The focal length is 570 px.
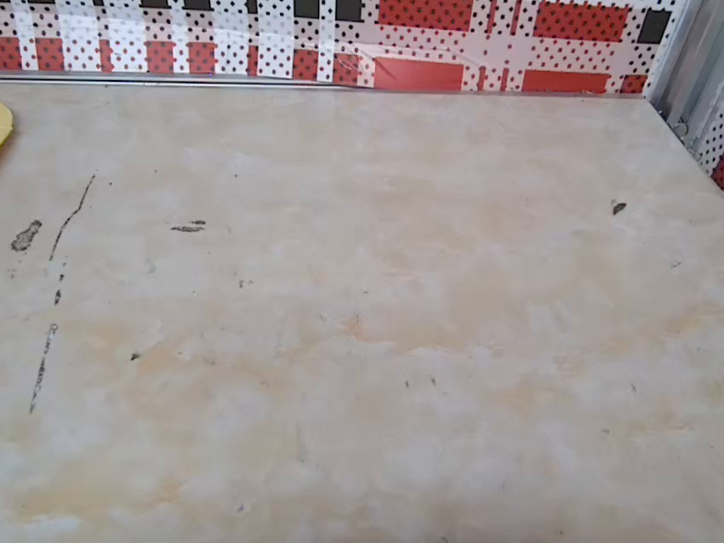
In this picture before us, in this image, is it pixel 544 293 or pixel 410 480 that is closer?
pixel 410 480

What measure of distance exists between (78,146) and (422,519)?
27.5 cm

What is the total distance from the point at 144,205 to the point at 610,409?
0.240 m

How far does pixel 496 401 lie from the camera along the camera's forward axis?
225mm

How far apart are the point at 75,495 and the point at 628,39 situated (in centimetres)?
45.0

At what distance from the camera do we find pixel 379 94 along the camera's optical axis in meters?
0.400

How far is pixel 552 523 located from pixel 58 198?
27.3cm

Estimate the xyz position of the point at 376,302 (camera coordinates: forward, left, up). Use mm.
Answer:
(259, -7, -14)

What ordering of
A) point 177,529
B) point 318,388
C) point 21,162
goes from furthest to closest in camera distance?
point 21,162 > point 318,388 > point 177,529

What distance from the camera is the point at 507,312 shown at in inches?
10.19

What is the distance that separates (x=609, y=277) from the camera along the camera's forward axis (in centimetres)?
28.0

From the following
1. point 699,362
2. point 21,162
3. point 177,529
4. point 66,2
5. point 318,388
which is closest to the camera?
point 177,529

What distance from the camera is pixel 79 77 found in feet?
1.454

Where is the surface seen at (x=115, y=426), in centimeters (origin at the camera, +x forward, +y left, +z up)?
(20.7, 9.0, -5.4)

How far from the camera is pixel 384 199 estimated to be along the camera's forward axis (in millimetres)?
316

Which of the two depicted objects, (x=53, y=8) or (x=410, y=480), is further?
(x=53, y=8)

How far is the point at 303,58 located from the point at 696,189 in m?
0.282

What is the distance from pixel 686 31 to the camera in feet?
1.404

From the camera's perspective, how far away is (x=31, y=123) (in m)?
0.349

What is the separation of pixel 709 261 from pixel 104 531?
29.5 cm

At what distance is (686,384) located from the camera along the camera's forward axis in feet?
0.772

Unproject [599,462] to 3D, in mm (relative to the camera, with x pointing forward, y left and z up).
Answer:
(207, -88, -67)

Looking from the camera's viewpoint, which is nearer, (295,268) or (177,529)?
(177,529)
